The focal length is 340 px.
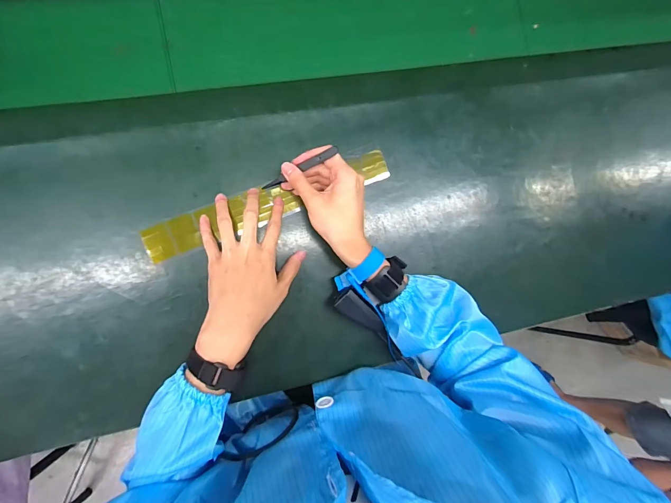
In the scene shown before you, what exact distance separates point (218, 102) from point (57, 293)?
29.5 centimetres

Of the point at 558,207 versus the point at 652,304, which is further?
the point at 652,304

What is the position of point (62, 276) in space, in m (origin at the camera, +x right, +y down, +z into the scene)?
(-0.318, 0.029, 0.399)

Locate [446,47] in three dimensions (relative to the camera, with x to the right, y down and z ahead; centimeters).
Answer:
(16.0, -29.5, 49.4)

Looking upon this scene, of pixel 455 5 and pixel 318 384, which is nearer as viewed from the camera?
pixel 318 384

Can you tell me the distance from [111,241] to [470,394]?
448 millimetres

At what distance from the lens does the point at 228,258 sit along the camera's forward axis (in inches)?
15.21

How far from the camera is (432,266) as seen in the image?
1.581 ft

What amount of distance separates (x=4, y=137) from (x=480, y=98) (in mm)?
598

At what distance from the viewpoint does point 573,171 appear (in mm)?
518

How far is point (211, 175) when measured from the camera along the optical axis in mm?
428

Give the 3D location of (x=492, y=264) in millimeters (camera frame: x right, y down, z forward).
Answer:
(228, 20, 497)

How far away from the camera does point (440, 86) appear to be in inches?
18.76

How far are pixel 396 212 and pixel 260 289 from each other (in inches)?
8.40

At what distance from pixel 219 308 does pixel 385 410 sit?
0.203 meters

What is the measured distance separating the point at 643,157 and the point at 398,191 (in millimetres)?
416

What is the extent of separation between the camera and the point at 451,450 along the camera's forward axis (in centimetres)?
28.0

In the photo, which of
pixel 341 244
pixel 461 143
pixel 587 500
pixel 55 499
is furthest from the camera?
pixel 55 499

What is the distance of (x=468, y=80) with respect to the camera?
48.2 centimetres

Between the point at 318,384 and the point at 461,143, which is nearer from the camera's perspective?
the point at 318,384

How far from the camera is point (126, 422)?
41.3cm

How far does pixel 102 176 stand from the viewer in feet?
1.332

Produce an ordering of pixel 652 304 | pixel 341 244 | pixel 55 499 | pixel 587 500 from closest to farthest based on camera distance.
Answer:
pixel 587 500, pixel 341 244, pixel 652 304, pixel 55 499
